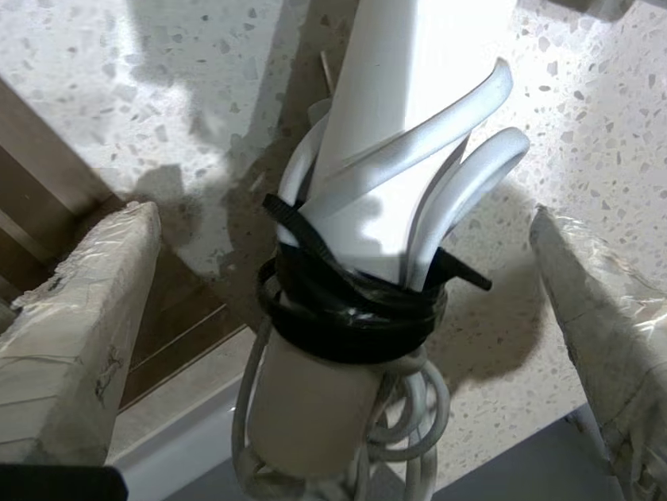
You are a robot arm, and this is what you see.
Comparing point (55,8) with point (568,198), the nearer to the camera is point (55,8).
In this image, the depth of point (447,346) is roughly 23.1cm.
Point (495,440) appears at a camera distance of 27.1cm.
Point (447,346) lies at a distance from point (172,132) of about 14.8cm.
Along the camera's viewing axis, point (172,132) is 16.3cm out.
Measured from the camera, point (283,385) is 14.5cm away.
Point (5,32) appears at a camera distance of 14.0cm.
